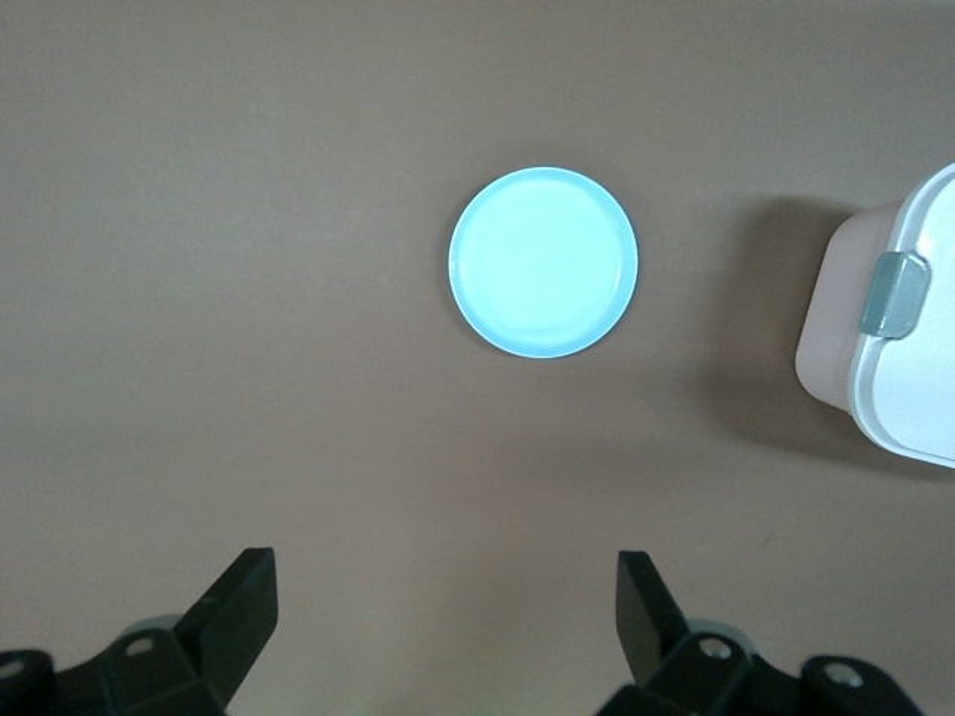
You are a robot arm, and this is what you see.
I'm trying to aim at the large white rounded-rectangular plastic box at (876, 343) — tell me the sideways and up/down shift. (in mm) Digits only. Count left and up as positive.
(-317, +53)
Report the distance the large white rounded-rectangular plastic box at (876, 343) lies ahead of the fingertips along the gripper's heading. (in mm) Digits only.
289
